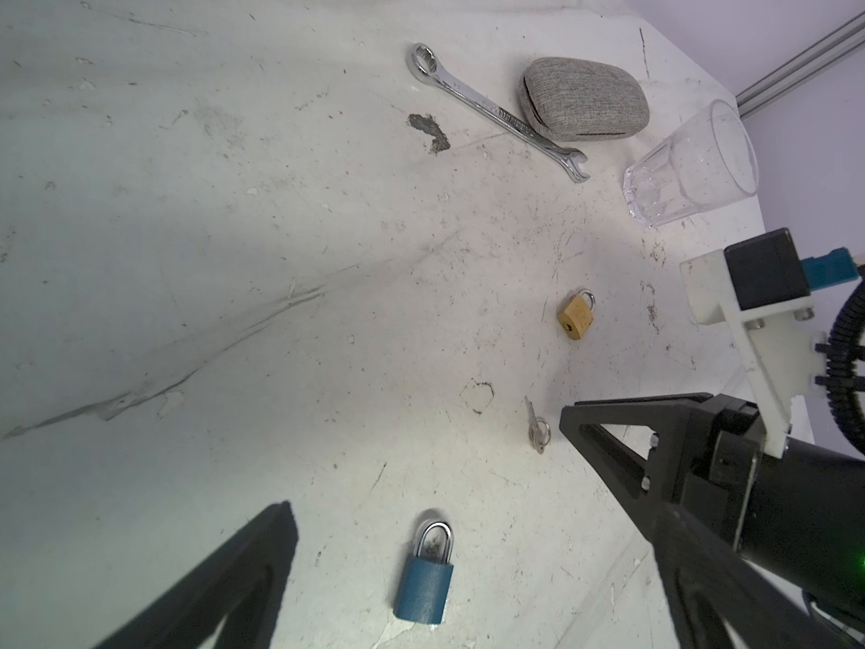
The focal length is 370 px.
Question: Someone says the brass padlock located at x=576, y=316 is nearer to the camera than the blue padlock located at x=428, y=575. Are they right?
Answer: no

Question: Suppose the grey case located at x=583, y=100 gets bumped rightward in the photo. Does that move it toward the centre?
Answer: no

